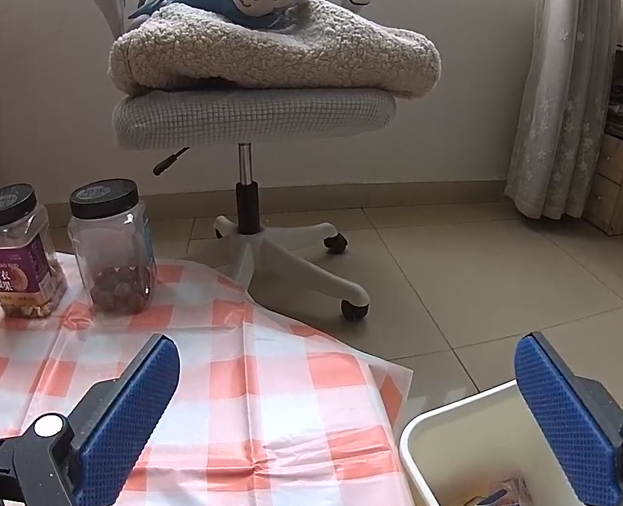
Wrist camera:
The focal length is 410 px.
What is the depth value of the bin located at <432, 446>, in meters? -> 0.383 meters
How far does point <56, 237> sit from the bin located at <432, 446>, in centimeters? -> 137.9 centimeters
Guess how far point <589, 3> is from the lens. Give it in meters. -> 0.929 meters
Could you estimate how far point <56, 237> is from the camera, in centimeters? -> 127.0 centimeters
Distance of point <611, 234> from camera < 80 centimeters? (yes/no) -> no
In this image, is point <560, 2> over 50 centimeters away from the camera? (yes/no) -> yes
